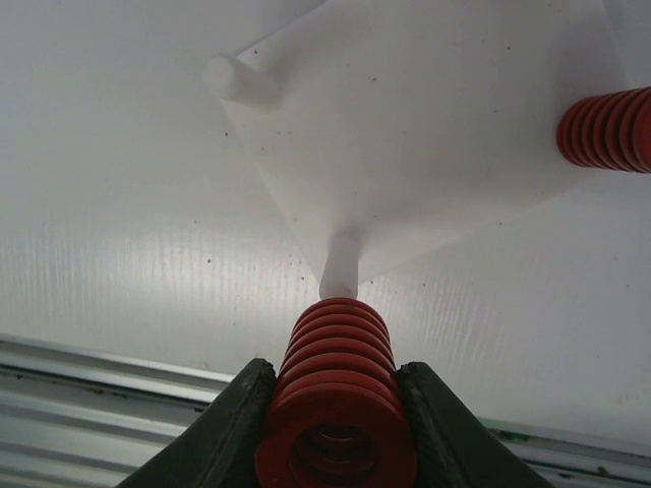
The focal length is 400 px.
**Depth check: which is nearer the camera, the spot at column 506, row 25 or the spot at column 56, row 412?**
The spot at column 506, row 25

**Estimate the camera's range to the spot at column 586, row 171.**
18.1 cm

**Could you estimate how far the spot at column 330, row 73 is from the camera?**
17.5 cm

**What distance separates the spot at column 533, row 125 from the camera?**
17.6 cm

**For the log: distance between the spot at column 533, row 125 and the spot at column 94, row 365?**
26.9 cm

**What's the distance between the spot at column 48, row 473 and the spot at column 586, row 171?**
35.7 cm

